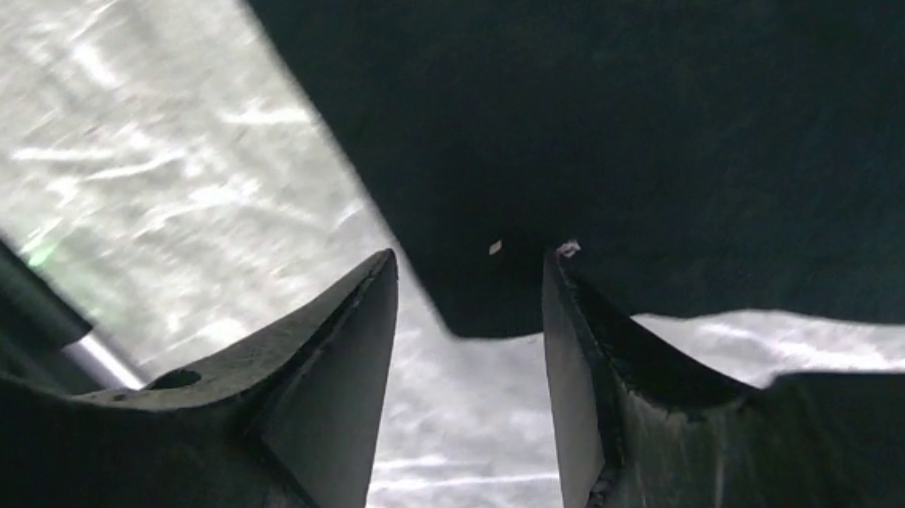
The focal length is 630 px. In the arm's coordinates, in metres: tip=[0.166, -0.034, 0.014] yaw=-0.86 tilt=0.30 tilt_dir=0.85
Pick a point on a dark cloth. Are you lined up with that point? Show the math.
Dark cloth: at (676, 40)
Spot straight below the gripper: (469, 244)
Gap right in the image: about 0.042 m
Gap up in the image: about 0.053 m
Image right, in the arm's axes = (cos(yaw), sin(yaw)) = (cos(-0.86), sin(-0.86)) = (0.652, -0.758)
Image up, in the arm's axes = (-sin(yaw), cos(yaw)) = (0.758, 0.652)
Move = gap right * image right + gap up * image up = 0.042 * (0.652, -0.758) + 0.053 * (0.758, 0.652) = (0.068, 0.003) m
Target = tip + move = (0.166, -0.034) + (0.068, 0.003) = (0.234, -0.031) m
Distance to move = sqrt(0.068^2 + 0.003^2) = 0.068 m
Lined up (within 0.02 m)? 0.068 >= 0.02, so no
